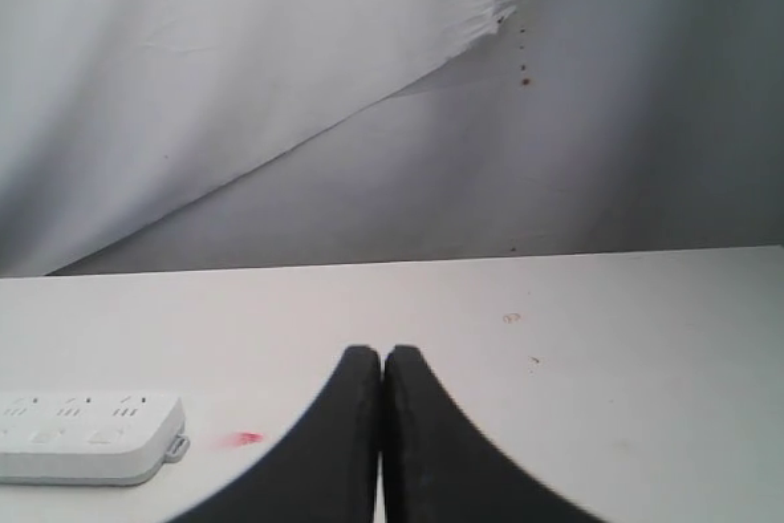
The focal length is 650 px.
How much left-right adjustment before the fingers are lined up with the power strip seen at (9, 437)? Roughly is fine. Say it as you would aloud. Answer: left nine inches
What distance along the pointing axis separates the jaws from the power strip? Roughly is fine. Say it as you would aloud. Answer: ten inches
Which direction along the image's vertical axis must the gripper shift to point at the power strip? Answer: down
